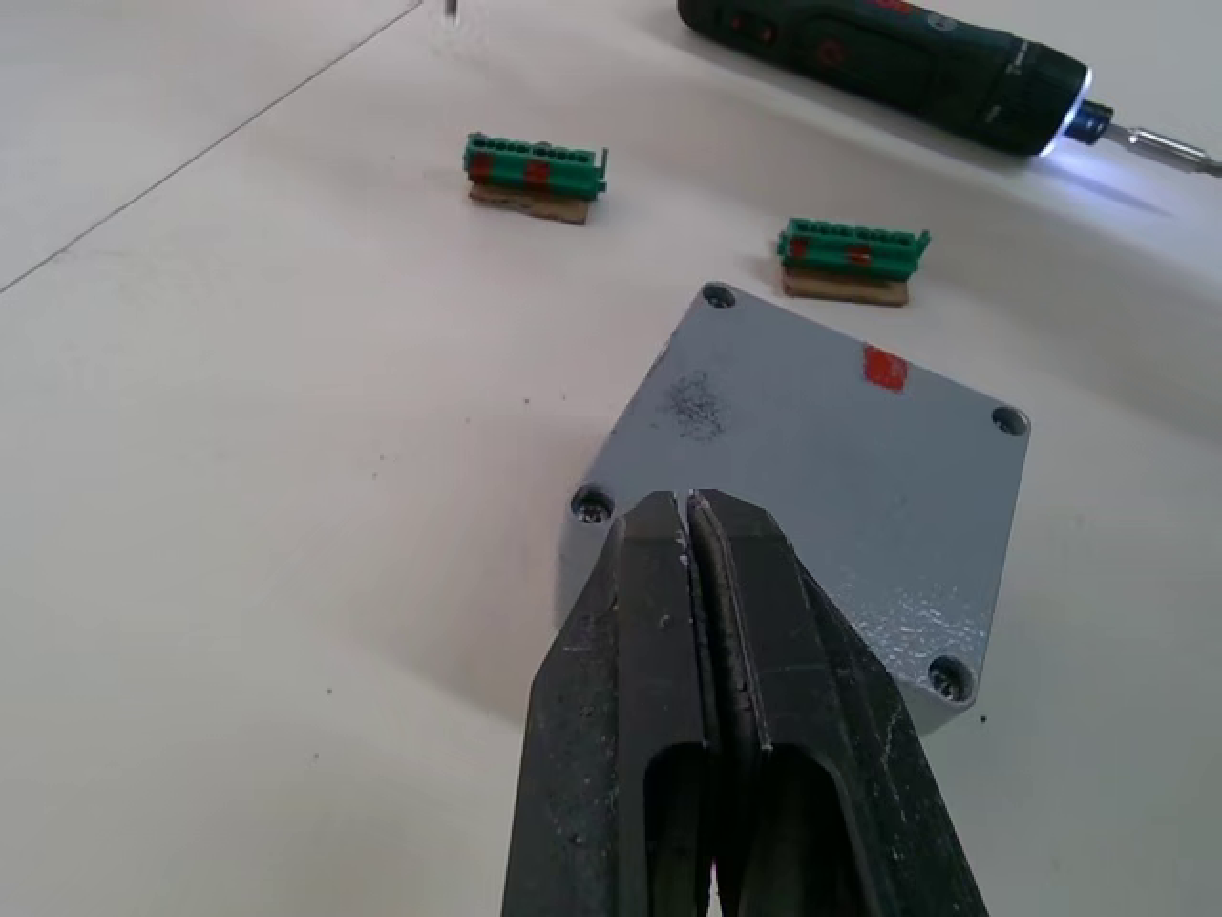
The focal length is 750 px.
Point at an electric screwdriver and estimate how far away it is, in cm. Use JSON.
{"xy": [890, 75], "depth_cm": 29.4}
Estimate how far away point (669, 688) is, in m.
0.061
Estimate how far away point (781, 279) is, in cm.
25.1
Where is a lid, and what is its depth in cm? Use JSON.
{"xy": [814, 470], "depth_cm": 14.2}
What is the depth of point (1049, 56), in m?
0.281
